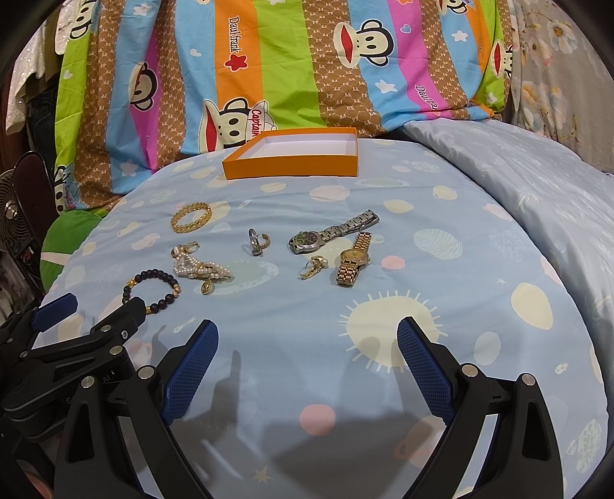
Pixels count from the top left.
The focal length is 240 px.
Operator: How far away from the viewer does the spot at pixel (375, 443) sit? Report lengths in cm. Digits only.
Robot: 9.2
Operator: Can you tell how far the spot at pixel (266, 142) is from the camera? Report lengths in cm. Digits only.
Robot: 48.5
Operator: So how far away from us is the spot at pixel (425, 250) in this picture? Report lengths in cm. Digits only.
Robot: 19.4
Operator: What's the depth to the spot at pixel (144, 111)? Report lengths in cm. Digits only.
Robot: 52.6
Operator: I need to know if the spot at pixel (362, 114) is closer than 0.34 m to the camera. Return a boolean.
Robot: False
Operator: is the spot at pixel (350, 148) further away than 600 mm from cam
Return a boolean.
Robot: False
